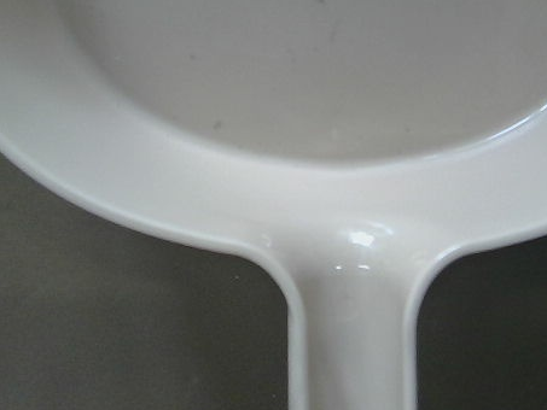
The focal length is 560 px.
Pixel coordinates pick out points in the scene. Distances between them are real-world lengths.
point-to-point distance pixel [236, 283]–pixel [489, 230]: 92 millimetres
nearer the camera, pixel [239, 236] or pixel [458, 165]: pixel [239, 236]
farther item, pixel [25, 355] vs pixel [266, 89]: pixel [25, 355]
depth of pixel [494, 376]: 206 millimetres
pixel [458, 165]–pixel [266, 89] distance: 64 millimetres
